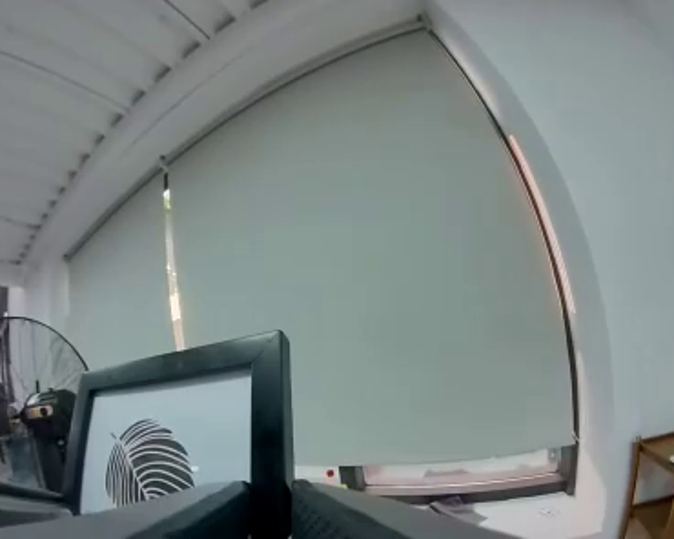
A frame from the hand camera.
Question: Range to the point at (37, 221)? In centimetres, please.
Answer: 207.1 cm

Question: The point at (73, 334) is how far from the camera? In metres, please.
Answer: 2.057 m

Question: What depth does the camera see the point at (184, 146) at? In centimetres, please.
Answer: 186.6 cm

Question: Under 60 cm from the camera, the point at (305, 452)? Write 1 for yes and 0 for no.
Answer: 0

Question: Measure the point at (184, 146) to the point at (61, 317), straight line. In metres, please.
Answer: 2.389 m

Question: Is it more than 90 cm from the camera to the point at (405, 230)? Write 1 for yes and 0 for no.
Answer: 1

